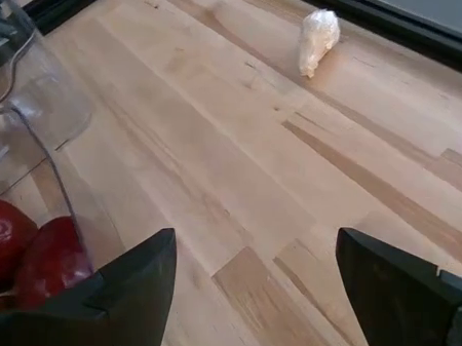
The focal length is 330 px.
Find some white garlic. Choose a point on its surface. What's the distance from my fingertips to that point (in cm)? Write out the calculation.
Where the fingertips would meet: at (264, 242), depth ≈ 10.9 cm
White garlic: at (320, 29), depth ≈ 30.9 cm
Forward = object depth - fingertip depth = 30.9 - 10.9 = 20.0 cm
Right of the fingertips ≈ 7.2 cm
Down from the fingertips ≈ -16.4 cm
Total distance = √(forward² + right² + down²) = √(20.0² + 7.2² + (-16.4)²) = 26.8 cm
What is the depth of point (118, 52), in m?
0.43
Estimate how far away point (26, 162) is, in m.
0.37
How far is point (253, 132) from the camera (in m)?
0.31
